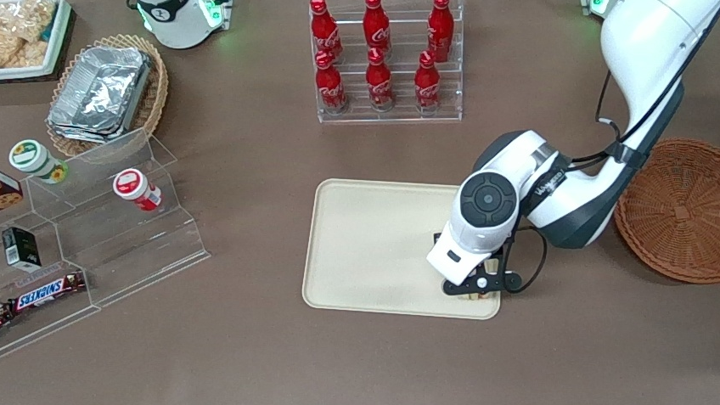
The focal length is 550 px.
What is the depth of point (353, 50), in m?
1.256
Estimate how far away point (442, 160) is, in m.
1.157
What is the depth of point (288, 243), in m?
1.105
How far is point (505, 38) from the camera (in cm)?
126.2
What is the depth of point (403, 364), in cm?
100.8
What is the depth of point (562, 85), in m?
1.209
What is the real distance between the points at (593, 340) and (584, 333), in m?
0.019
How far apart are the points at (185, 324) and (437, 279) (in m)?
0.486
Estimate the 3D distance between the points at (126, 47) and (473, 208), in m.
0.934
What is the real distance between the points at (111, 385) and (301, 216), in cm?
46.0
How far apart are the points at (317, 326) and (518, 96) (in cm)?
63.9
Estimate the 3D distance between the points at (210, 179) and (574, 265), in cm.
76.0
